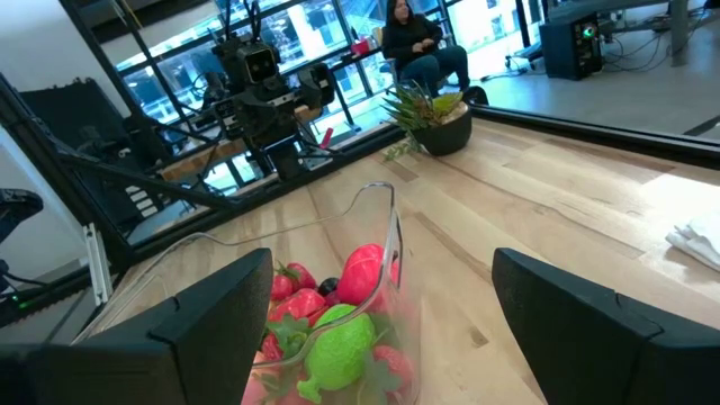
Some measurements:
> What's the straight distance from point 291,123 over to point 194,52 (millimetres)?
3747
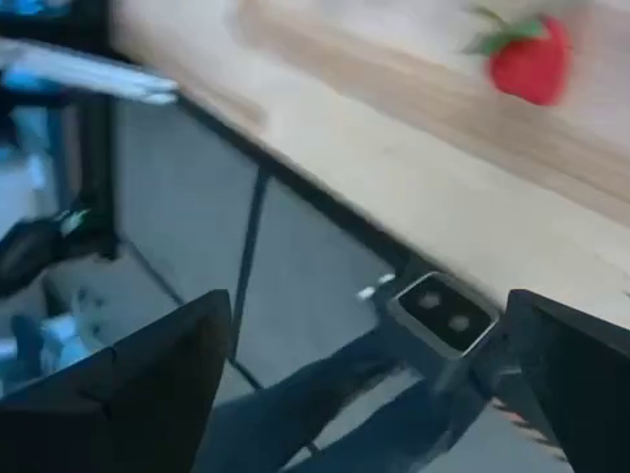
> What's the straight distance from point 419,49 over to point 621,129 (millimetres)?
101
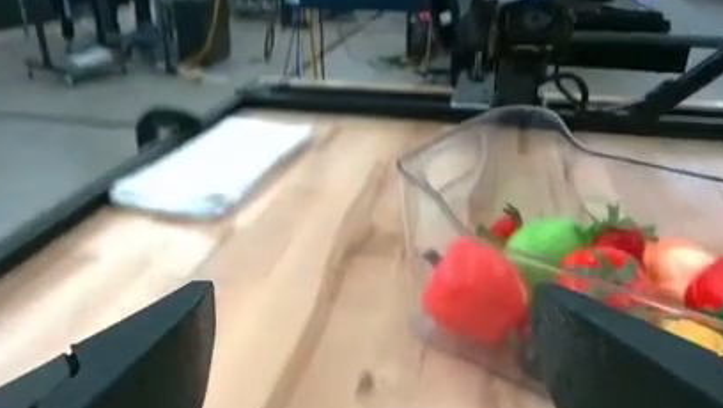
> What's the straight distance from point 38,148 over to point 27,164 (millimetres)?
203
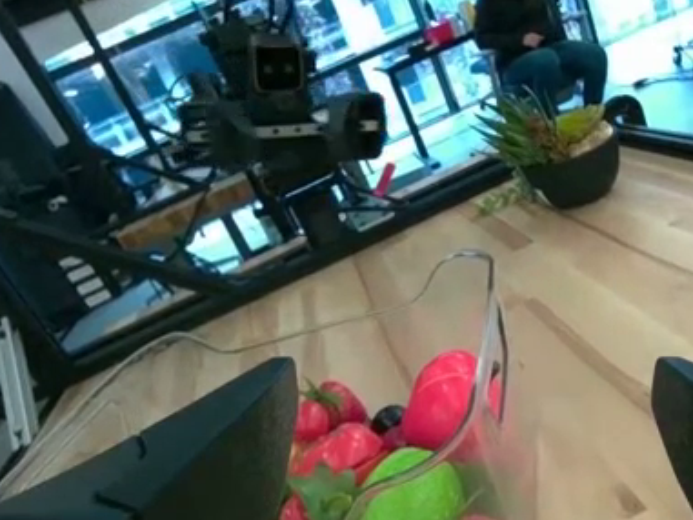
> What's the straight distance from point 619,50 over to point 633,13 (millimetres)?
240
